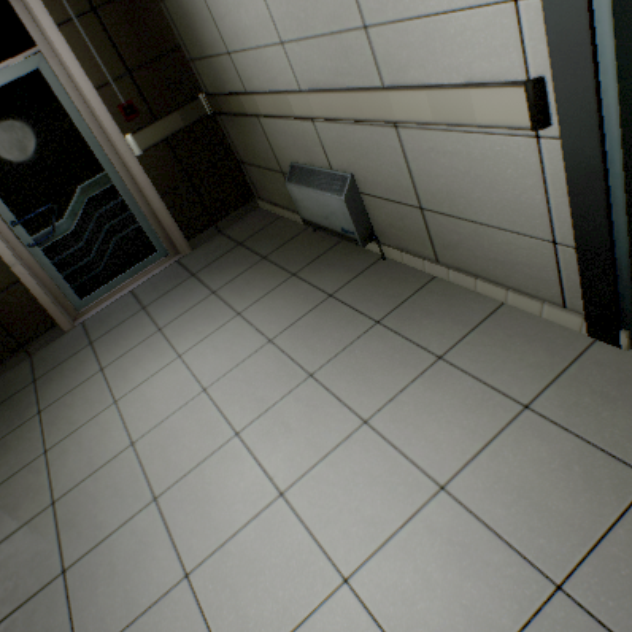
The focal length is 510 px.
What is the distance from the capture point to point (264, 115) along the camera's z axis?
11.7 feet

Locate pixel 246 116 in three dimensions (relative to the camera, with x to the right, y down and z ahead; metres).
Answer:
(-0.56, -1.61, 3.94)

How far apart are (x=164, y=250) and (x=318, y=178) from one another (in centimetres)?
207

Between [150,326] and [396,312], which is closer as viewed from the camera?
[396,312]

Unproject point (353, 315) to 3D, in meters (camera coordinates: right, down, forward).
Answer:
(0.22, -0.02, 3.11)

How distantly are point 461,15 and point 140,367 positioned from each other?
2894 millimetres

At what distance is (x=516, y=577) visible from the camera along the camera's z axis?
1734 millimetres

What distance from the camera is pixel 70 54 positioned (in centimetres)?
373

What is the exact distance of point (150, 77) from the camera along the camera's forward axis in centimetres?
410

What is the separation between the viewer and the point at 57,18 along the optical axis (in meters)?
3.63

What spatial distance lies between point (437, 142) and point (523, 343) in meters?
1.03

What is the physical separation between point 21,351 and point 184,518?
9.15 feet

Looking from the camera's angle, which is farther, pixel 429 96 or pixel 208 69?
pixel 208 69

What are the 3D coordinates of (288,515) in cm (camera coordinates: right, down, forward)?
(-12, 84, 223)

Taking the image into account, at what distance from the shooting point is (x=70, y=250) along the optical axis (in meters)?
4.40

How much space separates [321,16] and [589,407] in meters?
2.16

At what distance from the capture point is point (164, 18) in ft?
13.1

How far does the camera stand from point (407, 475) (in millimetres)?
2157

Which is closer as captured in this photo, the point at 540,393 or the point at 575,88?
the point at 575,88

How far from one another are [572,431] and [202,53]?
12.0 ft

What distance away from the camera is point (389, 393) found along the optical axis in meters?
2.53

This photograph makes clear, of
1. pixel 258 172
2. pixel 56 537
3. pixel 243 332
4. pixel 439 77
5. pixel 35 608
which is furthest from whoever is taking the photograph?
pixel 258 172

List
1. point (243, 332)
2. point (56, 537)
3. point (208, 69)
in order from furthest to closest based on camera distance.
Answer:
point (208, 69) → point (243, 332) → point (56, 537)
